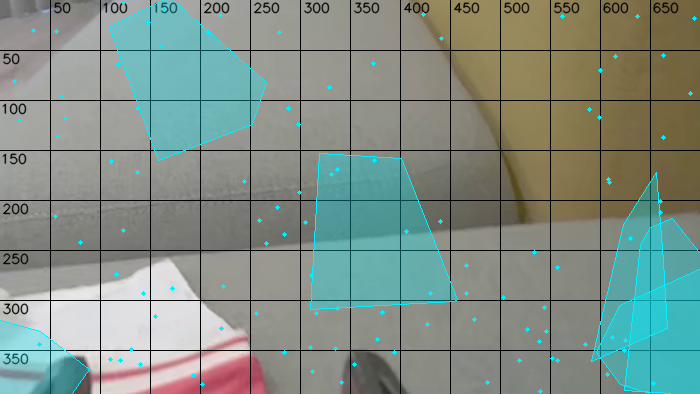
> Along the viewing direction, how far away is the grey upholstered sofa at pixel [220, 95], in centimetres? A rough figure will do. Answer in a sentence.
The grey upholstered sofa at pixel [220, 95] lies at roughly 60 cm from the camera.
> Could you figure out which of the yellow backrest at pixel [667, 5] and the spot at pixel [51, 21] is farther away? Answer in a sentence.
Of the yellow backrest at pixel [667, 5] and the spot at pixel [51, 21], the camera is farther from the spot at pixel [51, 21].
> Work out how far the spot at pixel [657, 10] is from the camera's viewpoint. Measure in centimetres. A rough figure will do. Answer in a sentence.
In camera coordinates, the spot at pixel [657, 10] has a depth of 42 cm.
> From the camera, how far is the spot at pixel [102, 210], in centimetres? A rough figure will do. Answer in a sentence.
The z-distance from the camera to the spot at pixel [102, 210] is 50 cm.
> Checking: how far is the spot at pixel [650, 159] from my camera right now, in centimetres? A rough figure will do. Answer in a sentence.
Along the camera's viewing axis, the spot at pixel [650, 159] is 46 cm out.
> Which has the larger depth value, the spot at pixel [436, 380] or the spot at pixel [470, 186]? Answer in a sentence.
Of the spot at pixel [436, 380] and the spot at pixel [470, 186], the one farther from the camera is the spot at pixel [470, 186].
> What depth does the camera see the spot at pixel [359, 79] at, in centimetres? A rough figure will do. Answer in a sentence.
The spot at pixel [359, 79] sits 62 cm from the camera.
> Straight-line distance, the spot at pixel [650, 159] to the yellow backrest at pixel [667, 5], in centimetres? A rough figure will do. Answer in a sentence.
The vector from the spot at pixel [650, 159] to the yellow backrest at pixel [667, 5] has a length of 9 cm.
